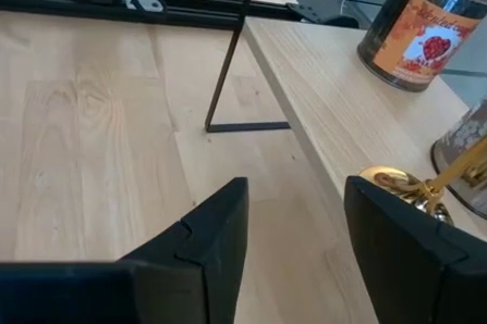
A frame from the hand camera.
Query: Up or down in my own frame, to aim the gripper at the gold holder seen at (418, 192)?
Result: down
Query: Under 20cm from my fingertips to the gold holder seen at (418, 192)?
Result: yes
